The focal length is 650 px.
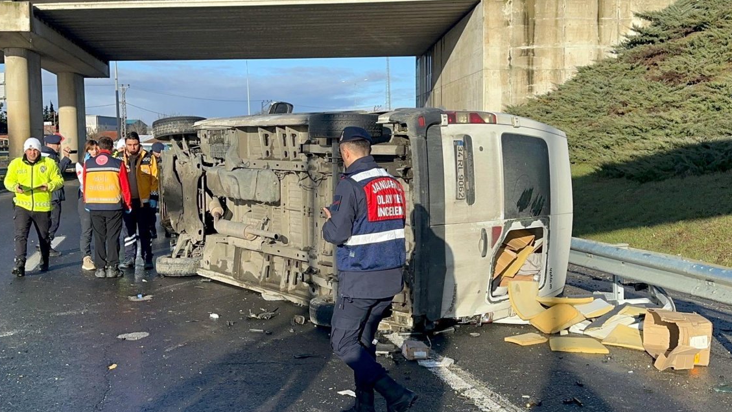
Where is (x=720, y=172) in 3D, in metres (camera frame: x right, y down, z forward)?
(6.81, -0.64, 12.32)

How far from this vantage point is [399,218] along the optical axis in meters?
3.85

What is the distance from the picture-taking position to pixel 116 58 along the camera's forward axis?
34.2 metres

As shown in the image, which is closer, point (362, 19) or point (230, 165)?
point (230, 165)

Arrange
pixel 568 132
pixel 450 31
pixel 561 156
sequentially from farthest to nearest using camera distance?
pixel 450 31, pixel 568 132, pixel 561 156

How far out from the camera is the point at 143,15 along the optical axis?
24773mm

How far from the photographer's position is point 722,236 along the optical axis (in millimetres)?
8873

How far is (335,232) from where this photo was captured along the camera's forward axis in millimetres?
3681

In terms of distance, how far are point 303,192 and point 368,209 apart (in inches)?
103

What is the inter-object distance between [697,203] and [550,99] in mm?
13005

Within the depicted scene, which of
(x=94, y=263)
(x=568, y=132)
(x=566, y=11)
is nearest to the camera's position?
(x=94, y=263)

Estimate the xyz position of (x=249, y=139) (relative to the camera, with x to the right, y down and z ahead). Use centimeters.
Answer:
(-128, -73, 711)

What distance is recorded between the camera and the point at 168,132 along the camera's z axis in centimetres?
869

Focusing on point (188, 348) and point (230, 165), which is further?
point (230, 165)

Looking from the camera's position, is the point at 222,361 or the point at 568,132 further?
the point at 568,132

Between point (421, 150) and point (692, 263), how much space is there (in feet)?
7.47

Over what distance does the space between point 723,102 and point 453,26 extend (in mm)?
15330

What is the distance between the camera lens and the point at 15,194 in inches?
337

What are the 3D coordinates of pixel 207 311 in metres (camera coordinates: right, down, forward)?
(-1.59, 1.06, 6.52)

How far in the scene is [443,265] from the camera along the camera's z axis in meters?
5.16

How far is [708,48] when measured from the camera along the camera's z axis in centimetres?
1791

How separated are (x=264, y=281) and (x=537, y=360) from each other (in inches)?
123

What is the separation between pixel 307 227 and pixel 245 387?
2.12 metres
